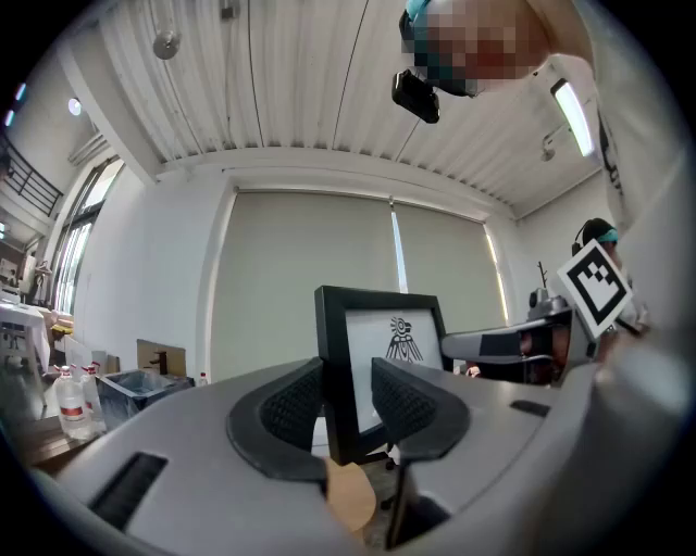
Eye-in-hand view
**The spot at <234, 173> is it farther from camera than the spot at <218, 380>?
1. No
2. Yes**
2

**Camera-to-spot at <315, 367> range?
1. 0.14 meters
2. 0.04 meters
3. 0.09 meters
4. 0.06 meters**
3

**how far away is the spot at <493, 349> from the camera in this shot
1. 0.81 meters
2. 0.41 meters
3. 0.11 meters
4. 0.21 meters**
3

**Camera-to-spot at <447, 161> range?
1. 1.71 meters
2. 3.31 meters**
1

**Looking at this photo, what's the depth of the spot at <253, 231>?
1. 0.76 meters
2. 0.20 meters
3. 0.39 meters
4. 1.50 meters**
4

